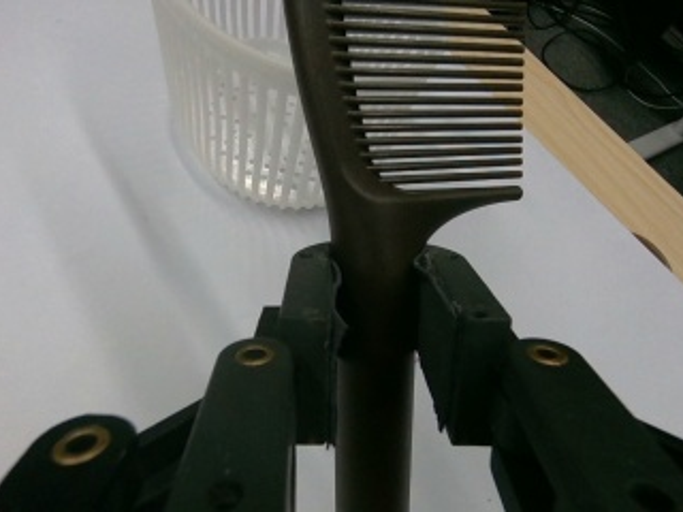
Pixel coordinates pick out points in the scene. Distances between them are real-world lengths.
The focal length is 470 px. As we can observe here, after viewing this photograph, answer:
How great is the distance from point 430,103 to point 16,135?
23.4 cm

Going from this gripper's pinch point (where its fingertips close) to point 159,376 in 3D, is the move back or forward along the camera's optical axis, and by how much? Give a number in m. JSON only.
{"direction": "forward", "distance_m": 0.075}

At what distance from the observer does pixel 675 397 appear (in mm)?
228

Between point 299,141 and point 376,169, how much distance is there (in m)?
0.11

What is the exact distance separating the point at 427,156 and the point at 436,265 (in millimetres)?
21

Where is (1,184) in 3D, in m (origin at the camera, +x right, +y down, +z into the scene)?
(-0.160, -0.034, 0.215)

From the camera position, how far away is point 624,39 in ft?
4.66

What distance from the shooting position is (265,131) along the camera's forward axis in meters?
0.18

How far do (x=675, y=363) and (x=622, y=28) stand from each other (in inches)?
61.52

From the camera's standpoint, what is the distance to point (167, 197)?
0.23 metres

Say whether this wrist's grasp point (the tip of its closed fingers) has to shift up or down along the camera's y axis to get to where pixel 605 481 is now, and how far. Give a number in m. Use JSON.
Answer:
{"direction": "down", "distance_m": 0.017}

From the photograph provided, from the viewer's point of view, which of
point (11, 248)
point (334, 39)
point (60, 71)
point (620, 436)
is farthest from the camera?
point (60, 71)

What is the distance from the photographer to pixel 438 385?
8.1 cm

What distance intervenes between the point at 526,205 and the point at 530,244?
0.087 feet

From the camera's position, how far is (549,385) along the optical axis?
0.06m

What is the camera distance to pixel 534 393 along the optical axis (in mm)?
62

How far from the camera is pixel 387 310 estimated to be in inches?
3.59

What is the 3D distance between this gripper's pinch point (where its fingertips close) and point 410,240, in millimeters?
26

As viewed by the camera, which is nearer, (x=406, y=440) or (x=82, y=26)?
(x=406, y=440)

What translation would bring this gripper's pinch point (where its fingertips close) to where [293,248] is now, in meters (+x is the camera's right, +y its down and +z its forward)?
(-0.031, -0.010, 0.116)

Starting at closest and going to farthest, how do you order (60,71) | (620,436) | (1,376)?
1. (620,436)
2. (1,376)
3. (60,71)

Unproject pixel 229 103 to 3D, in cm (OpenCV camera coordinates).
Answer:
(-4.3, -5.9, 17.8)

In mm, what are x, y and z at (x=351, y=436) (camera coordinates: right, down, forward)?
(2, 37, 94)

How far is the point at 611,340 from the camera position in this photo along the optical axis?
23.7 centimetres

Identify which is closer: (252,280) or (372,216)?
(372,216)

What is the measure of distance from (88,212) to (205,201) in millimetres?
54

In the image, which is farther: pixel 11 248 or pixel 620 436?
pixel 11 248
